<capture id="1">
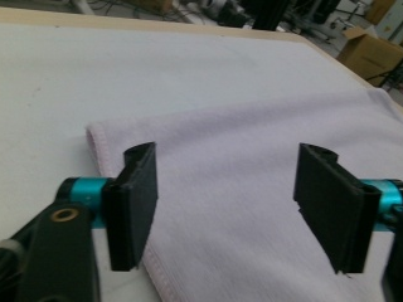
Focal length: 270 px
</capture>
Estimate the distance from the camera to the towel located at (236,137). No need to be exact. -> About 0.22 m
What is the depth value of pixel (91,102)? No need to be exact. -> About 0.19 m
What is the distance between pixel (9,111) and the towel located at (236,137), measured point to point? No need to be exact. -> About 0.15 m
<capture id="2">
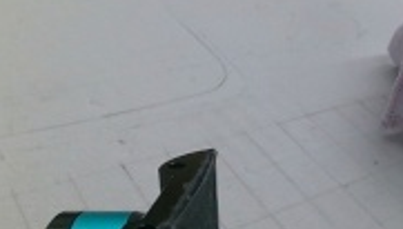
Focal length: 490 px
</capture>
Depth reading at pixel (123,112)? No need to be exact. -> About 0.23 m
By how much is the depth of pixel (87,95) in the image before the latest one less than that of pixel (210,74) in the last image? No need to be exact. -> 0.07 m
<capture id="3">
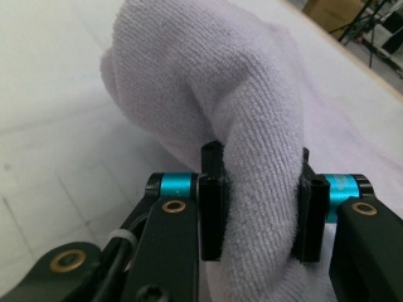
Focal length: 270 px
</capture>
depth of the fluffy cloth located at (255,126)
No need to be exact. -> About 0.08 m
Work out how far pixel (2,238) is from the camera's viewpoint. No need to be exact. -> About 0.10 m
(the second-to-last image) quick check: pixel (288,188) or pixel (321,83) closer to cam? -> Pixel (288,188)
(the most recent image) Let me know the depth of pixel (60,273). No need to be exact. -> About 0.05 m
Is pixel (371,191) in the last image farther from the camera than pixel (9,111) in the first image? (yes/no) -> No
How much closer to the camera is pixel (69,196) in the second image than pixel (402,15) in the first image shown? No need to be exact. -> 2.79 m
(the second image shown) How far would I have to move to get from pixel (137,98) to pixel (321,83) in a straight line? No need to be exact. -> About 0.10 m
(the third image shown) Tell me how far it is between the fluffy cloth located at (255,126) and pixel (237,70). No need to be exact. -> About 0.02 m
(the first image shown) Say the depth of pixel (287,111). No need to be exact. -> About 0.27 m
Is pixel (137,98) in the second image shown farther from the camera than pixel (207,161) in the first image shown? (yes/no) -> Yes
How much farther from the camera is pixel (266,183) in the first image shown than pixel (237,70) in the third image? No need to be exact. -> 0.11 m
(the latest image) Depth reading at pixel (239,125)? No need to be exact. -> About 0.08 m
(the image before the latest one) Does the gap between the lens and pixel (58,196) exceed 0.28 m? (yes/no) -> No
